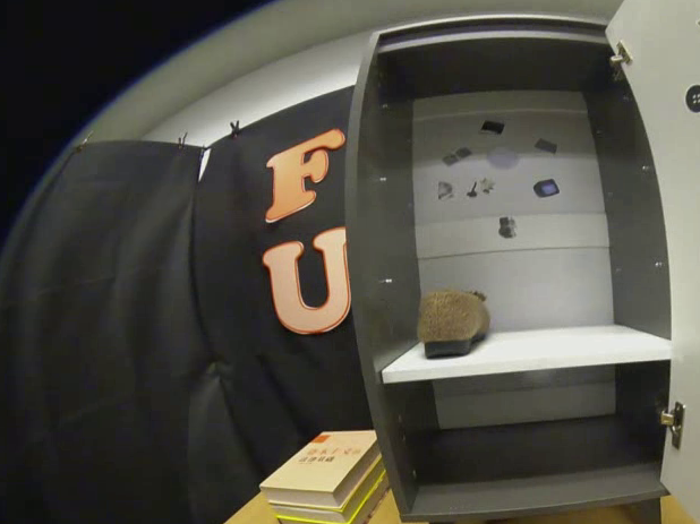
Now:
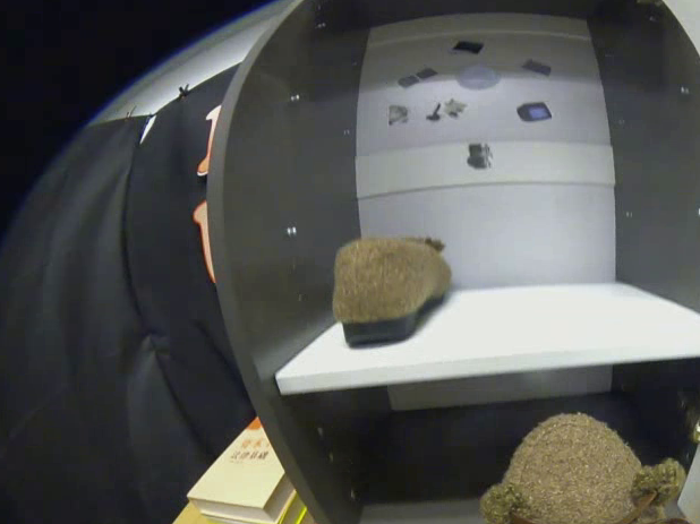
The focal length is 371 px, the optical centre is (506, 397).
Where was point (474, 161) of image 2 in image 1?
[503, 231]
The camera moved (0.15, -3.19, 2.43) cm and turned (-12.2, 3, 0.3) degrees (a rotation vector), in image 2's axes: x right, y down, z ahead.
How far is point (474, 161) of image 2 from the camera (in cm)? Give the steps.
Same point in image 1: (503, 231)
Lens distortion: too large to triangulate
Depth by eye ≈ 35.6 cm
